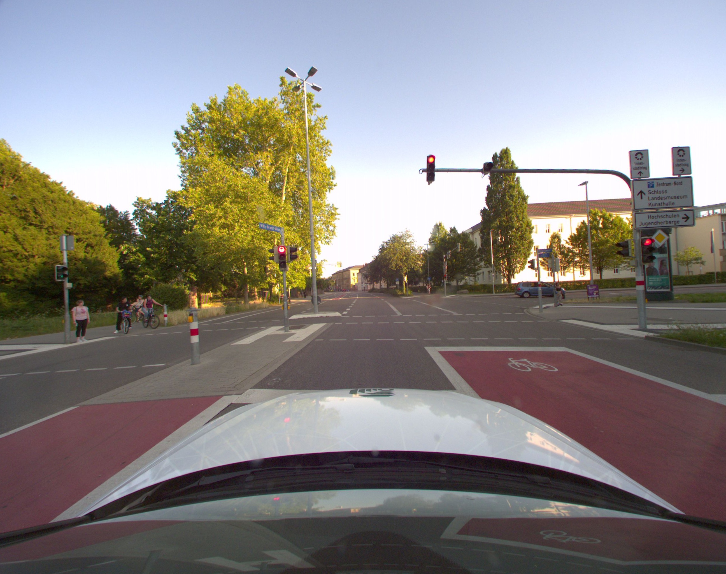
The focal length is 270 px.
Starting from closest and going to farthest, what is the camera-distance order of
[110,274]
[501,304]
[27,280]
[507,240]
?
1. [501,304]
2. [27,280]
3. [110,274]
4. [507,240]

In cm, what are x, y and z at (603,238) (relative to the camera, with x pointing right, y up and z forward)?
(3317, 659, 3830)

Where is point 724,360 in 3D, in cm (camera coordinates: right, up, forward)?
(710, -149, 542)

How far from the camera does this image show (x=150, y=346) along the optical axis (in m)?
9.16

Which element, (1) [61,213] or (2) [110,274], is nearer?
(1) [61,213]

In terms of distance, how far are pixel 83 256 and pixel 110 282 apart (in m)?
3.97

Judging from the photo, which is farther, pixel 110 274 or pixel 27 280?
pixel 110 274

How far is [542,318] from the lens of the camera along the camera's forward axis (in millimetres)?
12605

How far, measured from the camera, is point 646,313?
11.8 metres

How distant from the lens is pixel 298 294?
67375 mm

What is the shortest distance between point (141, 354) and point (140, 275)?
4254cm

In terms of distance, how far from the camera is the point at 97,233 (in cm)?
2890

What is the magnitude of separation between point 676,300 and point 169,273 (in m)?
54.4

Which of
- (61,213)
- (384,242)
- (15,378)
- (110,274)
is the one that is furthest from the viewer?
(384,242)

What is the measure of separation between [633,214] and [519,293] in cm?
1945

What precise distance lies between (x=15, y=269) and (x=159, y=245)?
16.4m

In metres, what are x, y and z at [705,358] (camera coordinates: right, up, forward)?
(6.95, -1.49, 5.58)

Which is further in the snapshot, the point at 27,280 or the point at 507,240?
the point at 507,240

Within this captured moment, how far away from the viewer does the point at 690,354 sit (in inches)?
233

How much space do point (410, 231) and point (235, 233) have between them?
25.8 m

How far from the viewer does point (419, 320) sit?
12688mm

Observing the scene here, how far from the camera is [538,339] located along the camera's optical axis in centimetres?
771

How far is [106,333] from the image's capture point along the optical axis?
1383 cm
